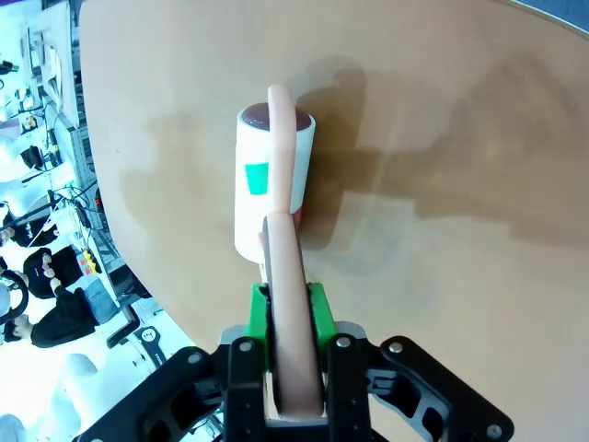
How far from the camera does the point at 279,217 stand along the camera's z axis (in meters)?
0.17

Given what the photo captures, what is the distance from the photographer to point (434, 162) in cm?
16.4

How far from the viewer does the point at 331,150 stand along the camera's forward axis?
208mm

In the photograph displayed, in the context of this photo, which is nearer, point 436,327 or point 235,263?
point 436,327

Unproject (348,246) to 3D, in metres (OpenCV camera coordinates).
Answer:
(0.037, 0.012, 0.232)

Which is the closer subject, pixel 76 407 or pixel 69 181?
pixel 76 407

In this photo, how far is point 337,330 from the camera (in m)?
0.12

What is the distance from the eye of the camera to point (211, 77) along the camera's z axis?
0.26 meters

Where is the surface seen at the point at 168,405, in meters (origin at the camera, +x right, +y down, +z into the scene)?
(-0.039, 0.055, 0.088)

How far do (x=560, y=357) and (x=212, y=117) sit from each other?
12.62 inches

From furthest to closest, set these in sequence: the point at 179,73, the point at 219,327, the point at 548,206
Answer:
the point at 219,327 → the point at 179,73 → the point at 548,206

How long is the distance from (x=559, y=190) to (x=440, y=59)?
8.6 centimetres

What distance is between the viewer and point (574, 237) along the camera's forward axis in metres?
0.12

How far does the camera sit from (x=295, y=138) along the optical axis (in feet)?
0.55

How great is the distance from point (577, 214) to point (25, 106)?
388.8 cm

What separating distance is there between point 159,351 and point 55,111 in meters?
1.55

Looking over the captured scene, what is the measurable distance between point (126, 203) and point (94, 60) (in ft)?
0.86

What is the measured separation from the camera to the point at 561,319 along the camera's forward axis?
13.8 centimetres

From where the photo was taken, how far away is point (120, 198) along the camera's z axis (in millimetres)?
569

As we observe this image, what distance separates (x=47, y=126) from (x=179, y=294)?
2020mm

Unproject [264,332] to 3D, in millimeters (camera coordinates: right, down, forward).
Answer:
(-11, 38, 119)

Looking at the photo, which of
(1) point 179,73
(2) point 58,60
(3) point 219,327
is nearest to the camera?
(1) point 179,73

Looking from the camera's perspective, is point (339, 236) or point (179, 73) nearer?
point (339, 236)
